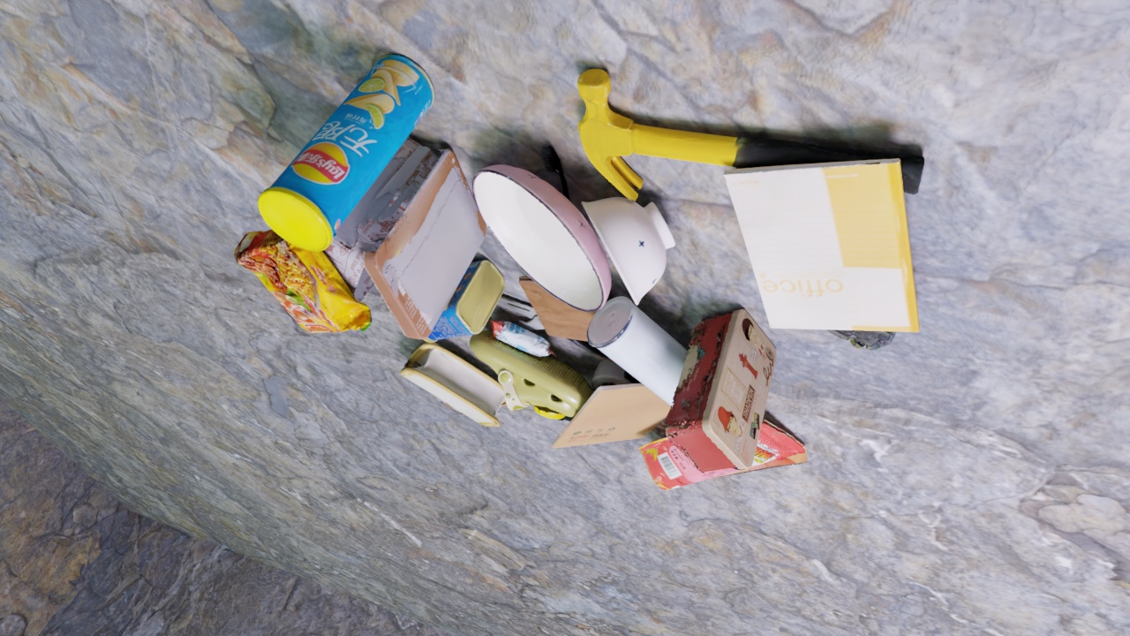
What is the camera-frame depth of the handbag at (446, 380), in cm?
125.4
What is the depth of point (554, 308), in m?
0.966
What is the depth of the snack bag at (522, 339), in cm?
106.5
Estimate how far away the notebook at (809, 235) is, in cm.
73.9
